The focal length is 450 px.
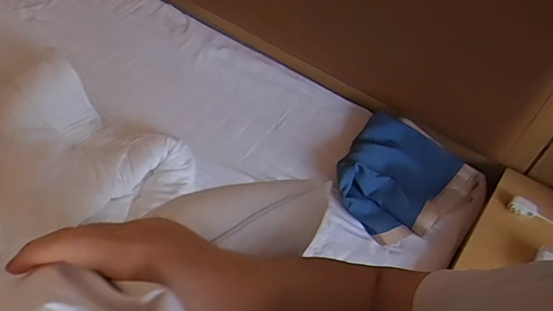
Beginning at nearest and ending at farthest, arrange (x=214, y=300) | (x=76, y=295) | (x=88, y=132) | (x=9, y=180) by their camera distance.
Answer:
(x=76, y=295) < (x=214, y=300) < (x=9, y=180) < (x=88, y=132)

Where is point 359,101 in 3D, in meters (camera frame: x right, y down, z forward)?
(0.234, -0.152, 1.271)

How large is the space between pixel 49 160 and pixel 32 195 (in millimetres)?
97

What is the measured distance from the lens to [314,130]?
123.5cm

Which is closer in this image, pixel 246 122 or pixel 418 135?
pixel 418 135

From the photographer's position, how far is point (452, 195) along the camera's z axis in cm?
106.9

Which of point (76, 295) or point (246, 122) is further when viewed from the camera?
point (246, 122)

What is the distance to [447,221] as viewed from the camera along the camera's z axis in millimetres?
1055

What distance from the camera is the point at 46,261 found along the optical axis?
260 mm

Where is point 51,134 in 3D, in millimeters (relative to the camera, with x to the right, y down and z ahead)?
(-560, -51, 1129)

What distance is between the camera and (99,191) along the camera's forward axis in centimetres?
107.3

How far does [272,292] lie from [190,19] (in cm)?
135.1

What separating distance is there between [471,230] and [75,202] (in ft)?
3.01

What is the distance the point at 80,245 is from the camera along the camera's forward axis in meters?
0.27

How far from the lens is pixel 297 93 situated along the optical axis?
131.9 centimetres

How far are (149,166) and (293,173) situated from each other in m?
0.36

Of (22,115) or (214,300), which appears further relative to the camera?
(22,115)

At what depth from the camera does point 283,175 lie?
1.17 m

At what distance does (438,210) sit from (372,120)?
279 mm

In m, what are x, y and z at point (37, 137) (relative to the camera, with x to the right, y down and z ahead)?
(-0.576, -0.043, 1.094)

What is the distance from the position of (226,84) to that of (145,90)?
0.770 ft

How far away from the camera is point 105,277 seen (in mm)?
269

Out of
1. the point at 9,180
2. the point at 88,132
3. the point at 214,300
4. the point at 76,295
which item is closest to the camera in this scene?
the point at 76,295
